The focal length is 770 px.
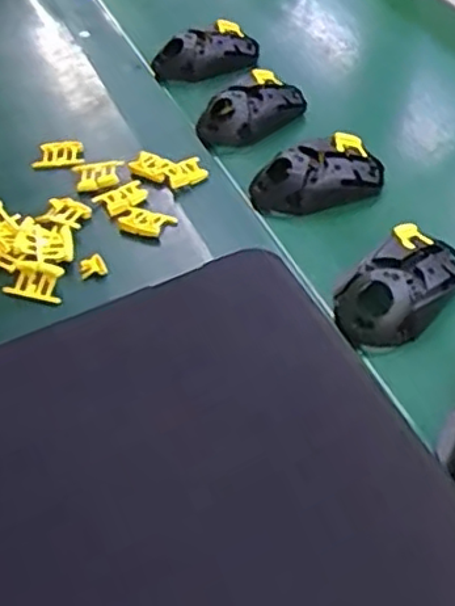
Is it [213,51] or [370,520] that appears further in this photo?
[213,51]

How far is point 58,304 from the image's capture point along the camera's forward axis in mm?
579

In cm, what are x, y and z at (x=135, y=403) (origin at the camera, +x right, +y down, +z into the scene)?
(-5.7, 6.2, 51.6)

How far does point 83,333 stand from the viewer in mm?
549

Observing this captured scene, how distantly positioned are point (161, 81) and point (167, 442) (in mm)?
441

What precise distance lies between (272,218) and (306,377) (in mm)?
173

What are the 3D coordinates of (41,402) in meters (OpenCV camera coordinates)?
(-0.116, 0.060, 0.517)

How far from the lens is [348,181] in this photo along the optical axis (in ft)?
2.102

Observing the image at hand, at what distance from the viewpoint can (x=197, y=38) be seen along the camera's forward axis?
802 mm

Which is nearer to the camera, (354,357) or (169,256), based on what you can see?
(354,357)

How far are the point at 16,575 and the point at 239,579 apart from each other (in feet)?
0.423

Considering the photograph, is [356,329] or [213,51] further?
[213,51]

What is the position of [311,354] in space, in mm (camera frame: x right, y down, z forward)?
(57, 34, 522)

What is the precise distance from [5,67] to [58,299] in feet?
1.159

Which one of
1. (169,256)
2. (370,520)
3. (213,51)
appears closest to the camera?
(370,520)

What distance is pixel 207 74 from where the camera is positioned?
2.665 ft

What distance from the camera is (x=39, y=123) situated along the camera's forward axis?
2.365 feet

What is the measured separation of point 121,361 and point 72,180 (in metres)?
0.215

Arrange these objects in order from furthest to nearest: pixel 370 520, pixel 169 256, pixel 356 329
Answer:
pixel 169 256 > pixel 356 329 > pixel 370 520

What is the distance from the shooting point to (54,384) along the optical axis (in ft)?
1.712

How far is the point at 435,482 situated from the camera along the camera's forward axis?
1.594ft

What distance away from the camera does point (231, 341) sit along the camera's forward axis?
1.734 ft

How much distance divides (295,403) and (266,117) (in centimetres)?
31.9
